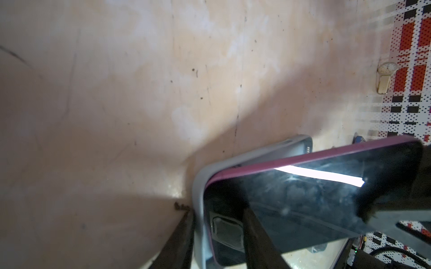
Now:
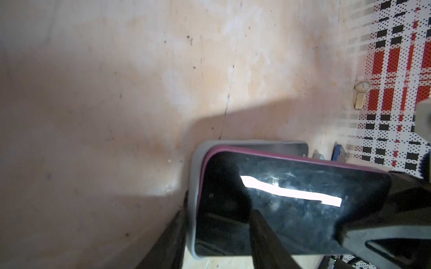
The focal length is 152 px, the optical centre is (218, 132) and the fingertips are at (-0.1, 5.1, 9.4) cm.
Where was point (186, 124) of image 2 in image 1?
[198, 154]
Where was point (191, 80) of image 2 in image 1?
[200, 111]
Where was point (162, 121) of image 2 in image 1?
[175, 156]
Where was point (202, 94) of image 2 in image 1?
[211, 122]
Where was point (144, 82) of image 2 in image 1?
[155, 125]
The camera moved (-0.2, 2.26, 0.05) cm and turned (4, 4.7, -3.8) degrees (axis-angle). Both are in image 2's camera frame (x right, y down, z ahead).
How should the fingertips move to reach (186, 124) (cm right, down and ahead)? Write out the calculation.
Match in image 1: (198, 154)
Lens distortion: small
Without the rotation = (198, 154) rotated by (-4, -4.7, 3.8) degrees = (183, 164)
Parallax in y = 164 - 124 = 40 px
Pixels from centre = 164 - 132 = 32 px
Depth = (focal length * move down - pixels from centre * move ahead) / parallax = (152 * 2.26 - 32 * 0.05) / 40 = (343.52 - 1.6) / 40 = 341.92 / 40 = 8.5 cm
Right of the camera = (x - centre x) * depth / focal length = (186 - 218) * 8.5 / 152 = -1.8 cm
Down from the camera = (y - centre y) * depth / focal length = (124 - 132) * 8.5 / 152 = -0.4 cm
Offset = (right, down, depth) - fingertips = (-1.8, -0.4, 8.5) - (-0.1, 5.1, 9.4) = (-1.7, -5.5, -0.9) cm
Would closing now pinch that exact spot? no
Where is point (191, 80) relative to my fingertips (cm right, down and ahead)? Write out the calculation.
Match in image 1: (200, 111)
Lens distortion: small
Without the rotation = (200, 111) rotated by (-4, -4.7, 3.8) degrees = (188, 120)
Parallax in y = 120 - 80 = 40 px
Pixels from centre = 120 - 132 = -12 px
Depth = (focal length * move down - pixels from centre * move ahead) / parallax = (152 * 2.26 - (-12) * 0.05) / 40 = (343.52 - (-0.6)) / 40 = 344.12 / 40 = 8.6 cm
Right of the camera: about -1.5 cm
Down from the camera: about -2.8 cm
Offset = (right, down, depth) - fingertips = (-1.5, -2.8, 8.6) - (-0.1, 5.1, 9.4) = (-1.4, -7.9, -0.8) cm
Would closing now pinch that exact spot? no
